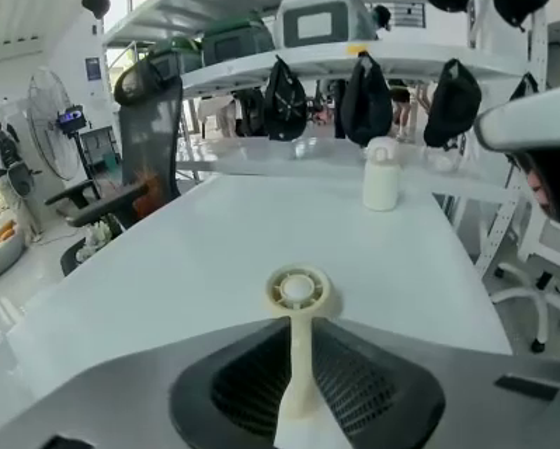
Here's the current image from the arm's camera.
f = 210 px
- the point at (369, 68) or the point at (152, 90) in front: the point at (369, 68)
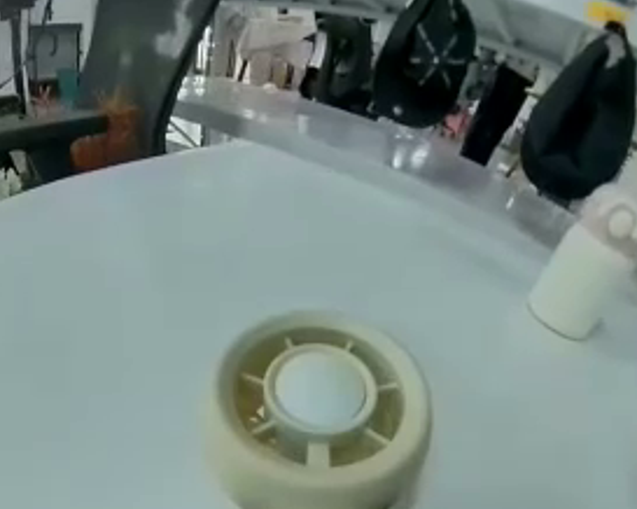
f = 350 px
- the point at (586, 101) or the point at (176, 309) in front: the point at (176, 309)
